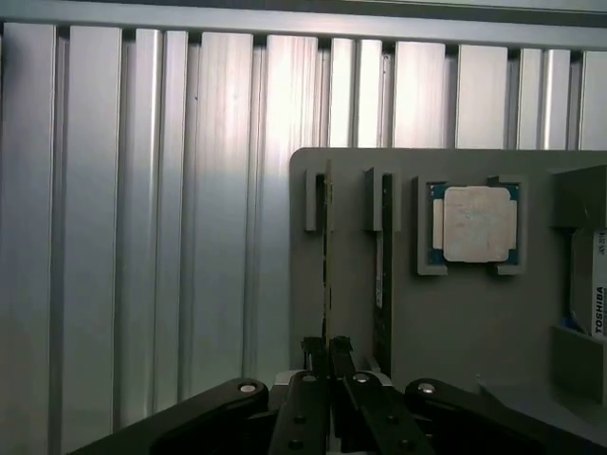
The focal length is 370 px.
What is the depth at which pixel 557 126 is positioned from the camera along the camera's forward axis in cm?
23.3

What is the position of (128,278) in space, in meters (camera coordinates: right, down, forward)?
(-0.107, 0.028, 0.228)

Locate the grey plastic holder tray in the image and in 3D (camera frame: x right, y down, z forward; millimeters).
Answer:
(446, 321), at (87, 54, 226)

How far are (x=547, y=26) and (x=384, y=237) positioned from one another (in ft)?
0.57

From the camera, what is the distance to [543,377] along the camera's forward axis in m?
0.23

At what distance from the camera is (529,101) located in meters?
0.23

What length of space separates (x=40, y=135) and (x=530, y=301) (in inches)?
12.48

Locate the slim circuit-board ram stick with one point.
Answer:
(327, 246)

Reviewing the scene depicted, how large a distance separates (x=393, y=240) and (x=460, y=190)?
52 millimetres

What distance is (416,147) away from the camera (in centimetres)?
23.1

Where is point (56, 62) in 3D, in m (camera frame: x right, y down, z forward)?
(-0.151, -0.104, 0.226)

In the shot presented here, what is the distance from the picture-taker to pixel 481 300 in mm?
226

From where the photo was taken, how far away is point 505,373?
227 millimetres

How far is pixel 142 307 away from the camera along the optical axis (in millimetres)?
228

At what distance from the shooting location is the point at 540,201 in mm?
227

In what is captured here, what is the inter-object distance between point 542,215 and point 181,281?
0.22m
